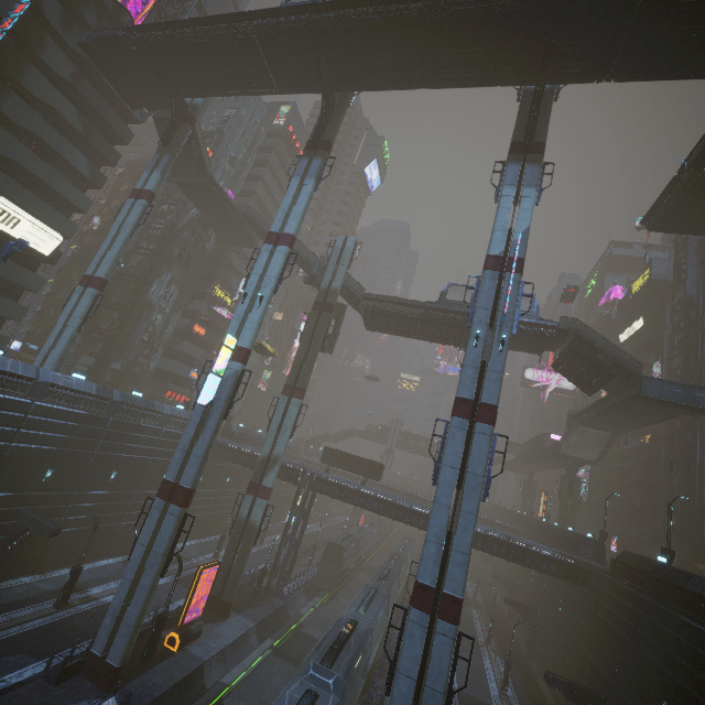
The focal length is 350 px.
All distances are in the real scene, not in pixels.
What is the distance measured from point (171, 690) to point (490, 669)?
2914cm

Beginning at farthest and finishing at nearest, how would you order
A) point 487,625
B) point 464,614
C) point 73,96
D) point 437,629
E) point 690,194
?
point 464,614, point 487,625, point 73,96, point 690,194, point 437,629

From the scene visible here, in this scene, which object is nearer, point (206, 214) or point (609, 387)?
point (609, 387)

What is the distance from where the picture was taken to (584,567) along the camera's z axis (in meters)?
29.2

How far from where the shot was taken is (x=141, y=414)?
32219 millimetres

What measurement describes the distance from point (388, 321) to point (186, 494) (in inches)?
926

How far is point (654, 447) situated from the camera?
45656 millimetres

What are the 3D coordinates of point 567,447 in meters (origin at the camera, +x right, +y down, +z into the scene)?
(28.85, 12.76, 47.22)

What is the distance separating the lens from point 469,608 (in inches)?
1934

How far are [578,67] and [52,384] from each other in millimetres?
40868

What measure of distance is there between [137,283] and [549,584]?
58587 mm

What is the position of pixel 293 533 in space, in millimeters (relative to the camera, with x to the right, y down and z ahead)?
(-5956, 18313, 35625)

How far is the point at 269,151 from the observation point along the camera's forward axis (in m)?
57.6

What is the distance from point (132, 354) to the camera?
138ft

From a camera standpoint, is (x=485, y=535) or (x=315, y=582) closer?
(x=485, y=535)

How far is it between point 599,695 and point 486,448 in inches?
818

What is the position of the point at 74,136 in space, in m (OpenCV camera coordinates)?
(-26.58, -20.69, 33.69)

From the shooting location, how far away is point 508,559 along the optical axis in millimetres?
30969

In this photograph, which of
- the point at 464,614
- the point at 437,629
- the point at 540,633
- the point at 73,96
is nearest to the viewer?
the point at 437,629

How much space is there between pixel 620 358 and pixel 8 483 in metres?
45.7

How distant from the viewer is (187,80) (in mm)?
31422

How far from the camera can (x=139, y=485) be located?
33.3m

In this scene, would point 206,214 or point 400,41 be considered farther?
point 206,214
